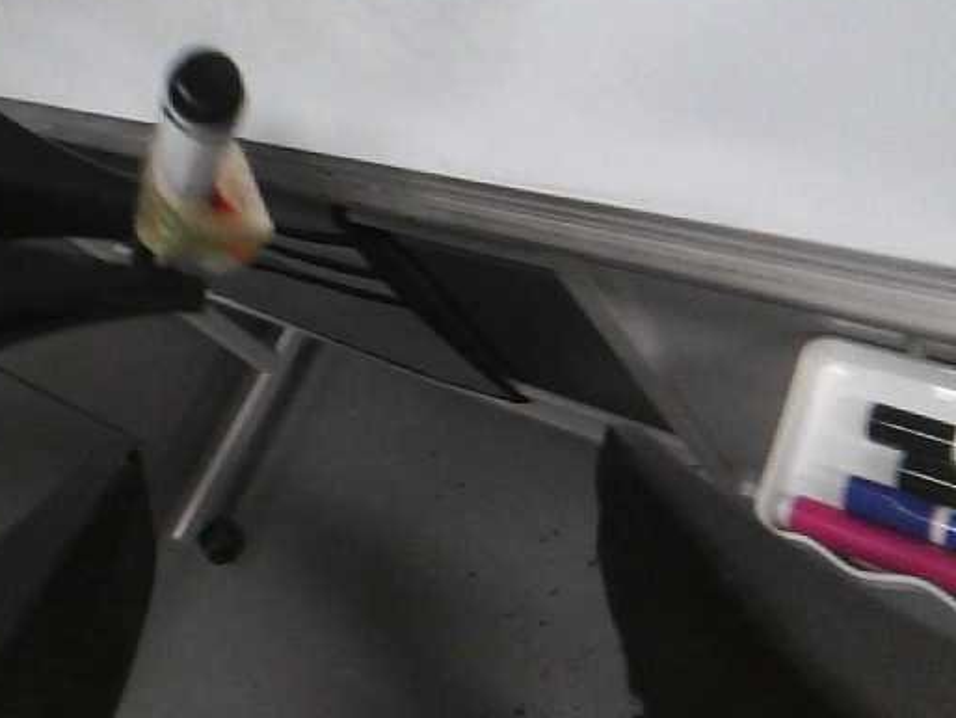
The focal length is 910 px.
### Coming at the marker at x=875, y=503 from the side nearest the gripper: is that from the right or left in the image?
left

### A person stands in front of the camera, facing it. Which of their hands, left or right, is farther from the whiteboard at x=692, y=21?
right

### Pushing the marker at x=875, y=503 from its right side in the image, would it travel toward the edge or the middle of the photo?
the middle

